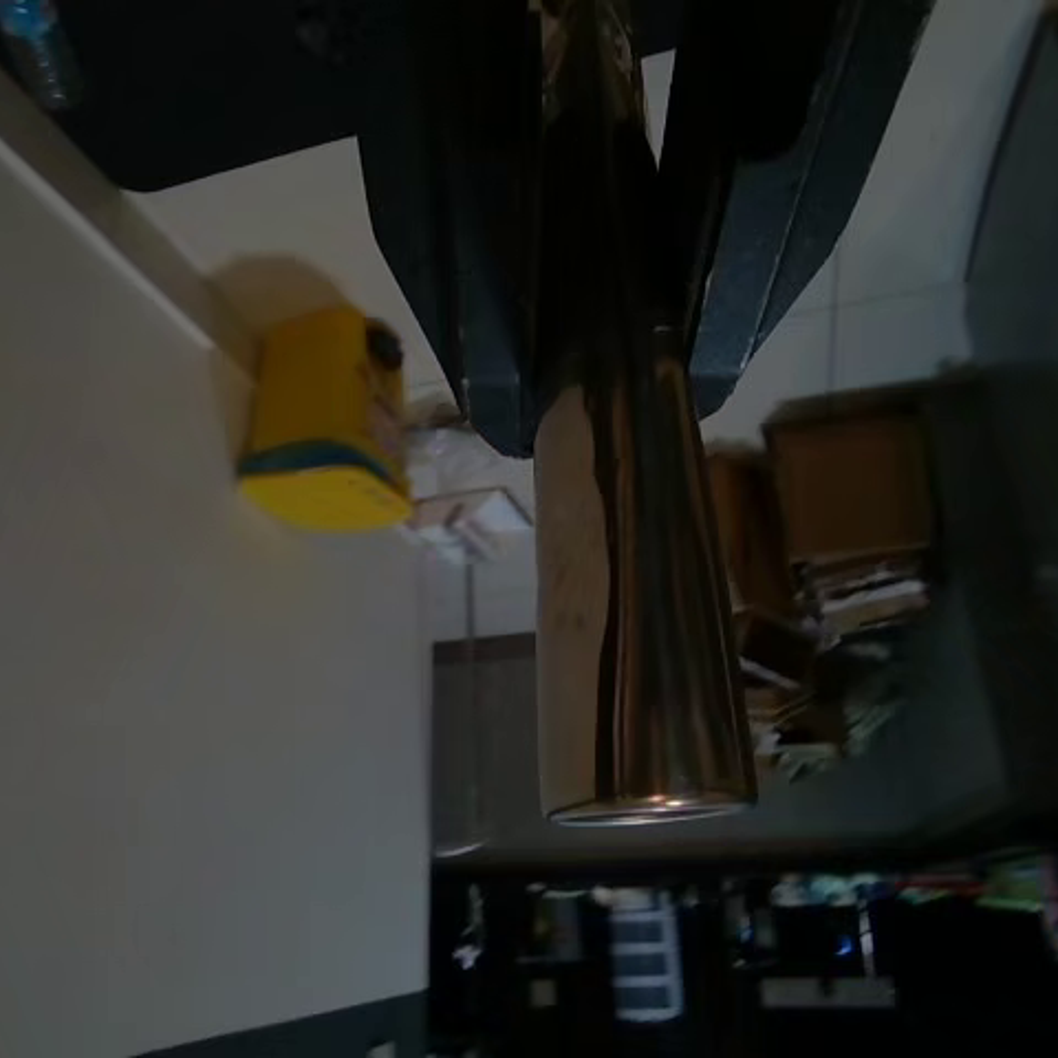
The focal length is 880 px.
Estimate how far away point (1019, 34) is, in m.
0.821
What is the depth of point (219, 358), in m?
1.097
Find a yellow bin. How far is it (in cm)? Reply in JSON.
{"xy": [322, 463], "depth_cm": 104.1}
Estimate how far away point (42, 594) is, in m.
0.801
